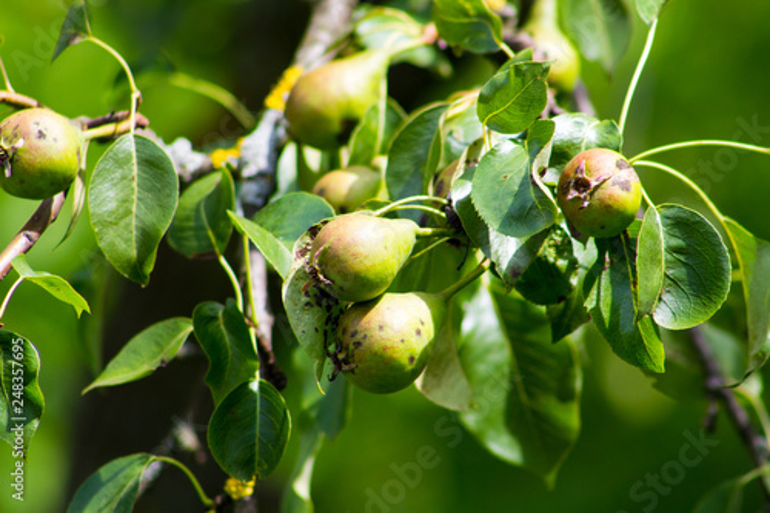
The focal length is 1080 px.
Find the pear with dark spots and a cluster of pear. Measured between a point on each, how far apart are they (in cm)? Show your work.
Pear with dark spots: pixel (390, 339), depth ~ 35.8 cm
Cluster of pear: pixel (373, 310), depth ~ 36.2 cm
Gap in the image plane ~ 1.1 cm
Depth gap = 36.2 - 35.8 = 0.4 cm
Total distance = sqrt(gap in the image plane**2 + depth gap**2) = sqrt(1.1**2 + 0.4**2) = 1.2 cm
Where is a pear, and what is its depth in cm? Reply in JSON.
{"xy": [361, 254], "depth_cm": 35.1}
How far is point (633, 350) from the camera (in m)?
0.365
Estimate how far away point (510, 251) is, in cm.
35.9
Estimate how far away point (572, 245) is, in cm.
38.3
